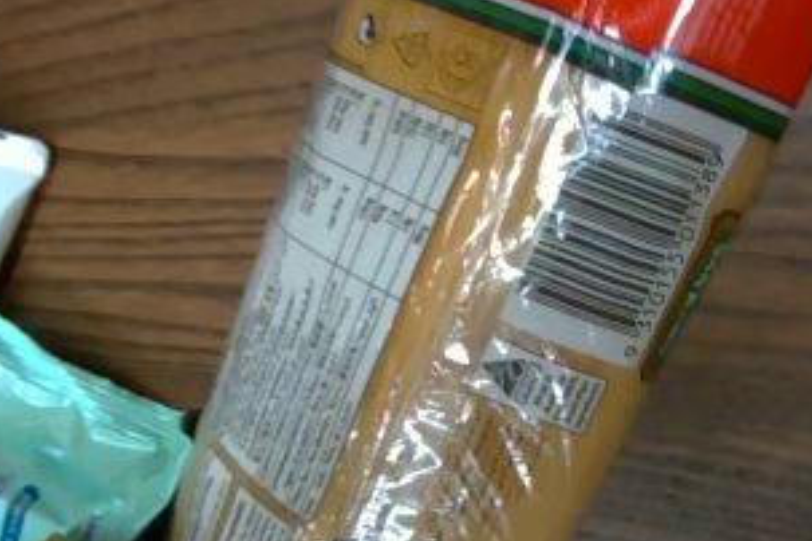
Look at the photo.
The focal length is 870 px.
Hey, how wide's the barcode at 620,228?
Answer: Best guess: 2.5 cm.
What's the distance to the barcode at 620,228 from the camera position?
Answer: The camera is 14.4 cm from the barcode at 620,228.
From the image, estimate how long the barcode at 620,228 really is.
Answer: I make the barcode at 620,228 about 3.5 cm.
